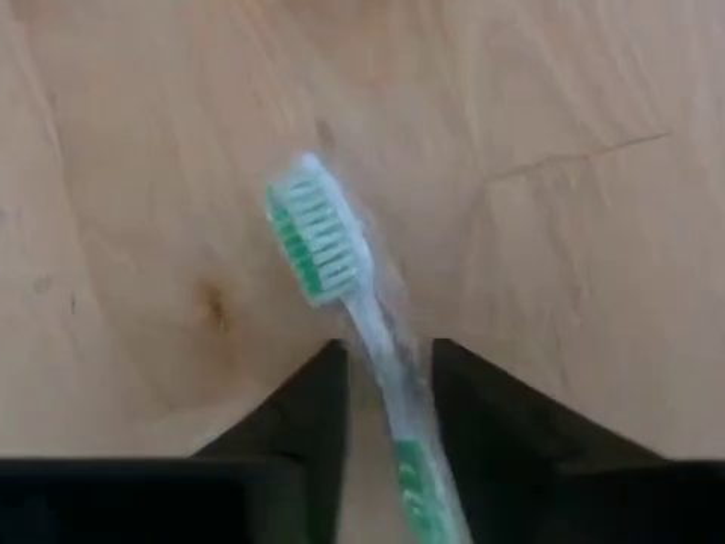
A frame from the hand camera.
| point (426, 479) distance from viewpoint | 11.4 centimeters |
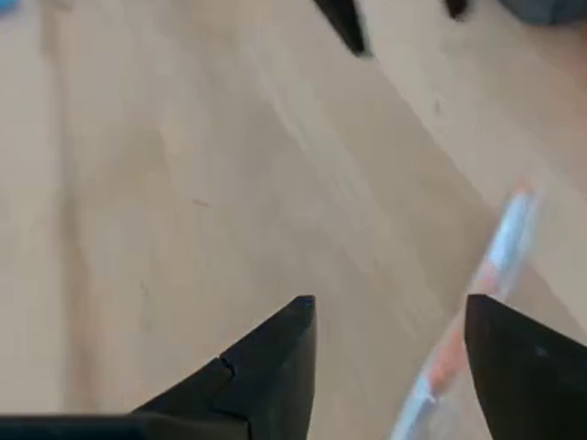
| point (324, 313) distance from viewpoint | 21.1 centimeters |
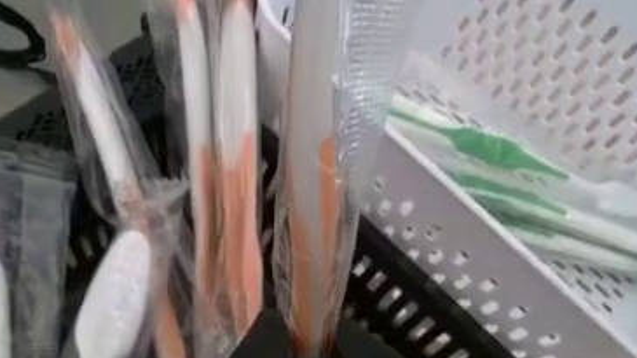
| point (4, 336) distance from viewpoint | 11.5 centimeters |
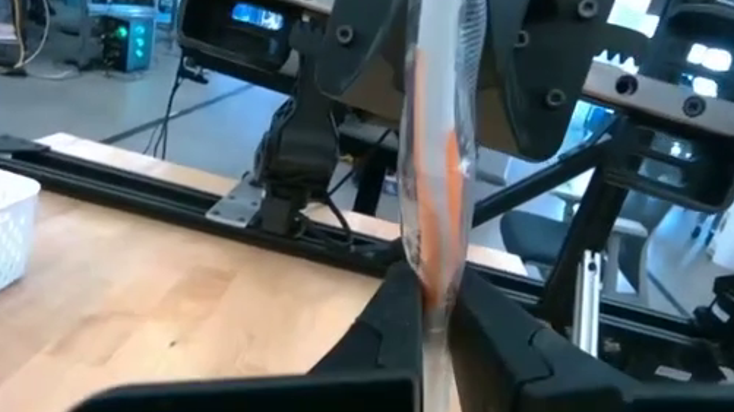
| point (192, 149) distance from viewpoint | 315.1 centimeters |
